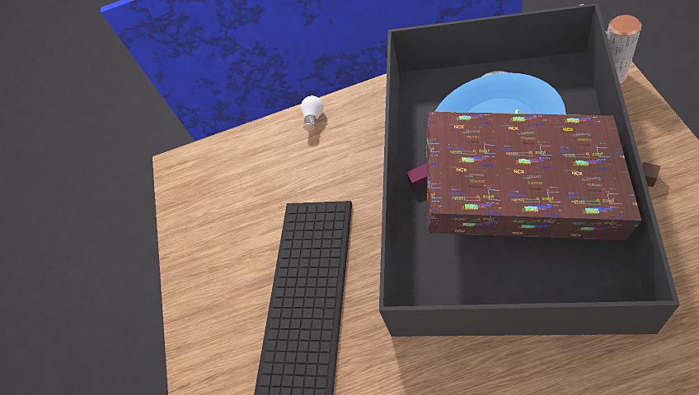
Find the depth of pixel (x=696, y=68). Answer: 2177 mm
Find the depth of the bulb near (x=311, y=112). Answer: 1155 mm
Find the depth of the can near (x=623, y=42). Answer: 977 mm
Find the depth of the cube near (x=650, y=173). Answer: 927 mm
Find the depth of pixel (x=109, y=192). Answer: 2502 mm
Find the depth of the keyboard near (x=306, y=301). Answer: 949 mm
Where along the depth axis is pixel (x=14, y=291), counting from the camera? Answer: 2316 mm
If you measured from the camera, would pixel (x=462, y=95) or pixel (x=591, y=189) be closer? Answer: Pixel (x=591, y=189)
